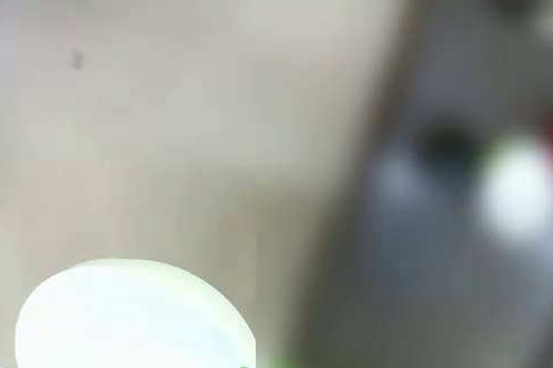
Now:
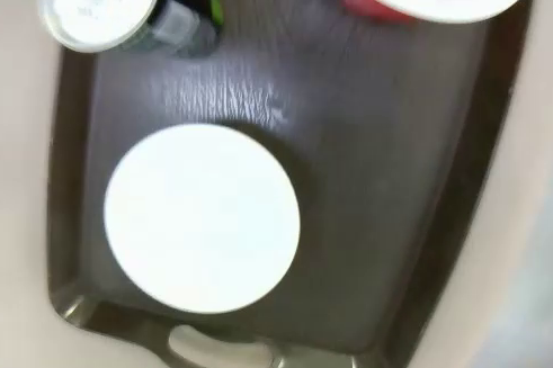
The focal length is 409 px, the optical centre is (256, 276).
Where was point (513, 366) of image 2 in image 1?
out of view
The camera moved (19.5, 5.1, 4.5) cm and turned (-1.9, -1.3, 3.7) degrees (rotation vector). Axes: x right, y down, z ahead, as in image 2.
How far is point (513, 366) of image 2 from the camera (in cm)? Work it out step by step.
Match in image 1: out of view, so can't triangulate
Estimated depth ≈ 138.9 cm
